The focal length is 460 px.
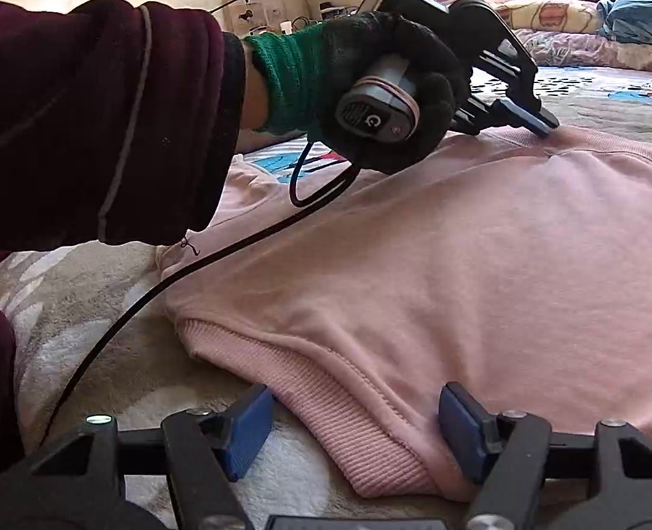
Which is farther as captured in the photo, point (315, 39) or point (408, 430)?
point (315, 39)

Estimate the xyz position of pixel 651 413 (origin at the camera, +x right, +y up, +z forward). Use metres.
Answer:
(0.096, -0.043, 0.106)

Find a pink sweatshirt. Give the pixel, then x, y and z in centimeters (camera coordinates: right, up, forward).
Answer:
[545, 272], at (9.8, -0.2, 18.8)

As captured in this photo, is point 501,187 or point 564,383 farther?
point 501,187

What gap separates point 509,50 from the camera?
28.8 cm

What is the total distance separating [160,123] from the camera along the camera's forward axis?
19.1cm

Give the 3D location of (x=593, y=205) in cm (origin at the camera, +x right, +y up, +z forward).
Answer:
(15.4, 3.6, 23.2)

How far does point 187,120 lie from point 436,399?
15.8 centimetres

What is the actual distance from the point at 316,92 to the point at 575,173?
18.1 cm

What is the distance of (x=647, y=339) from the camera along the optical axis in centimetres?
13.4

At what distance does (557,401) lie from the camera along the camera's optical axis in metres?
0.122

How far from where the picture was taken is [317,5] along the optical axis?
2.215 metres

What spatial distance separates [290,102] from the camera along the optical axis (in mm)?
240

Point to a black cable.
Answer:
(142, 300)

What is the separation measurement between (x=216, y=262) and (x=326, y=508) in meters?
0.170

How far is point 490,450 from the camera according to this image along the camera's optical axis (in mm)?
86

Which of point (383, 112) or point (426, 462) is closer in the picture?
point (426, 462)

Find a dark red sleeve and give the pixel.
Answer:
(23,117)

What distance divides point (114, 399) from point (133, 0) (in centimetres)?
201.8

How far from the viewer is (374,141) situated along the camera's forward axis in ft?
0.788
